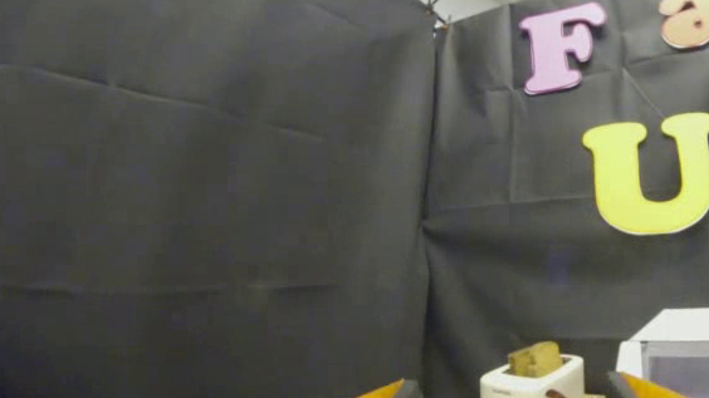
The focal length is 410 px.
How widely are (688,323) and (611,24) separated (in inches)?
42.60

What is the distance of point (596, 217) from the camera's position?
0.870 metres

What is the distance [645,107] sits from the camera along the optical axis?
84.4cm

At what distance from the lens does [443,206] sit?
118.3 centimetres

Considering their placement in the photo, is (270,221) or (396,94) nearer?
(270,221)

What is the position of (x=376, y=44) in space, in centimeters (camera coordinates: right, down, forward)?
(3.9, -57.1, 124.5)

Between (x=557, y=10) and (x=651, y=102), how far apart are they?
0.575m

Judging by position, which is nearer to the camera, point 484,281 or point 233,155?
point 233,155

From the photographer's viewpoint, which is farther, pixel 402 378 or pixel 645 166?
pixel 402 378

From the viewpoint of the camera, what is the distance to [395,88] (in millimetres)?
1254

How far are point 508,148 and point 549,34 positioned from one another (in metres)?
0.508

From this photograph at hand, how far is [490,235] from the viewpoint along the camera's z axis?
1.064 m

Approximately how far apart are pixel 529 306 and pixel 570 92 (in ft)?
2.403

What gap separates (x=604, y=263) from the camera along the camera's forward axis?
32.93 inches

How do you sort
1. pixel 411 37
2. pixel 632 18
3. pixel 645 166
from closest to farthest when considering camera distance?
1. pixel 645 166
2. pixel 632 18
3. pixel 411 37

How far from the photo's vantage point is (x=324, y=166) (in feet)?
3.459

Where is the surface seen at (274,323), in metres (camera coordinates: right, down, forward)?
(-0.202, 0.313, 0.882)

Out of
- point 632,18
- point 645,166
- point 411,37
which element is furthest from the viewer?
point 411,37

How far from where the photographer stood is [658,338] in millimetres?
432

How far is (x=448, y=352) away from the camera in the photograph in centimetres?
109.5

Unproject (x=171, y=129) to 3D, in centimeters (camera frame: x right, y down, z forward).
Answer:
(-42.4, -16.4, 82.5)

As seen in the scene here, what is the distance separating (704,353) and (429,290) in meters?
0.843

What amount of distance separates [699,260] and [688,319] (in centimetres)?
28.2
